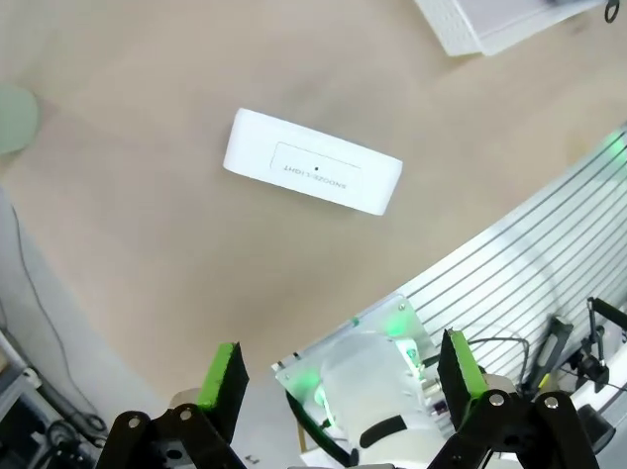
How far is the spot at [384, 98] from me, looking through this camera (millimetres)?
323 mm.
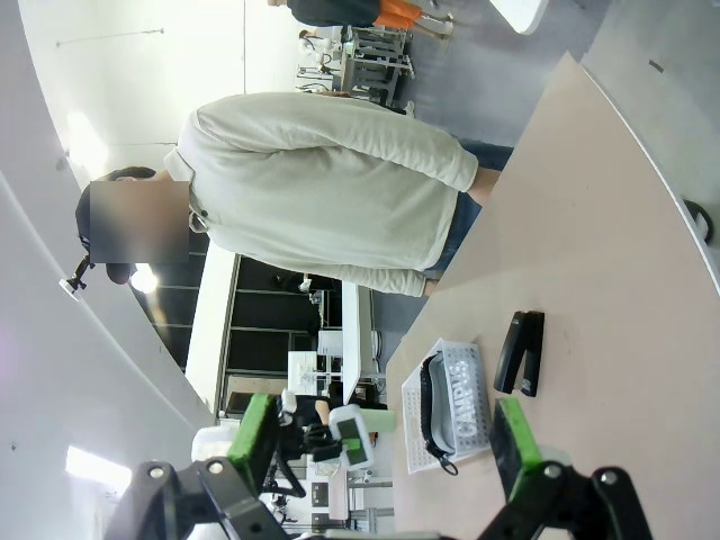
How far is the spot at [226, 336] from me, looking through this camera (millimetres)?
5198 mm.
